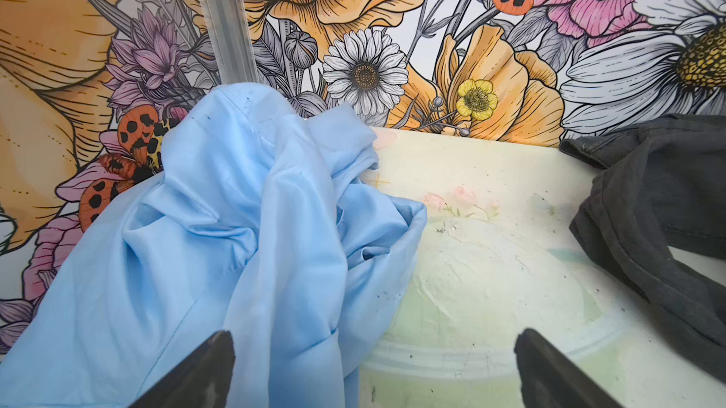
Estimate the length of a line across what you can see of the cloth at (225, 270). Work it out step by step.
Physical size ≈ 23.6 cm
Edge pixels: (84, 235), (393, 313)
Apparent size = √((393 − 84)² + (313 − 235)²) = 319 px
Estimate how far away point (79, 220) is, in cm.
26.4
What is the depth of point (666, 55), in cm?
35.5
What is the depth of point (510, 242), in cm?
27.9
